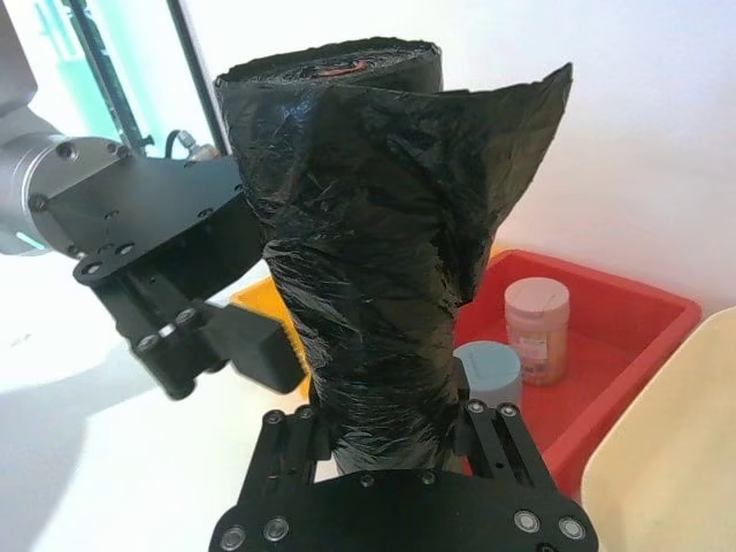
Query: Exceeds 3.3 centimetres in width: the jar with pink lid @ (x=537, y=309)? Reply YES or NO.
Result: YES
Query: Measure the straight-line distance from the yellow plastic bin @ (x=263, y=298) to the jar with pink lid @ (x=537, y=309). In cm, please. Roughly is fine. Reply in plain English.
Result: Close to 29 centimetres.
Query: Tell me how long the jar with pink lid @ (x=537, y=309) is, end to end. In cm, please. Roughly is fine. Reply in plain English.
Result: It comes to about 9 centimetres.
